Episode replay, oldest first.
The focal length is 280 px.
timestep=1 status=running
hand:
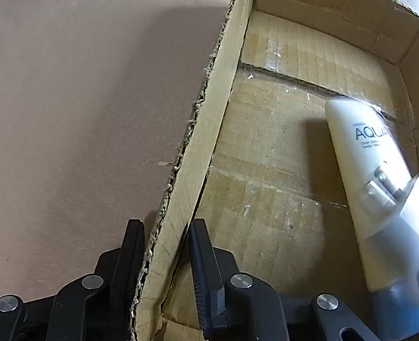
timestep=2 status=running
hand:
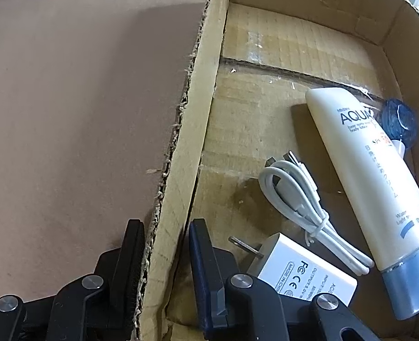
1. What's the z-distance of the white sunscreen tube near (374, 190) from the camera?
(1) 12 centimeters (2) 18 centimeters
(1)
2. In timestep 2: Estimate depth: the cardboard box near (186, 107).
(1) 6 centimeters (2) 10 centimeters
(2)
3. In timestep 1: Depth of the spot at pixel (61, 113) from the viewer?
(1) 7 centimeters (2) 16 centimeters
(2)
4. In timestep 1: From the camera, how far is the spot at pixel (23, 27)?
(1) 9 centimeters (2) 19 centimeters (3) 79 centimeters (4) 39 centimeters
(2)
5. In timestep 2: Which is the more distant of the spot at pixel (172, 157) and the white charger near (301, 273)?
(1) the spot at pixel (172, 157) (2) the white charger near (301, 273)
(2)
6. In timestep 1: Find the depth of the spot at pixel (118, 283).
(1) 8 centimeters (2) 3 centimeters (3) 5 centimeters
(1)
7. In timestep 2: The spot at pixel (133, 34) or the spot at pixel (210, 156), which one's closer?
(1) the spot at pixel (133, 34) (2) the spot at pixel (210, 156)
(2)
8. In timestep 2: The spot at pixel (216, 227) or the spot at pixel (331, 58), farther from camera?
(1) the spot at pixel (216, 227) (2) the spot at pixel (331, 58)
(2)
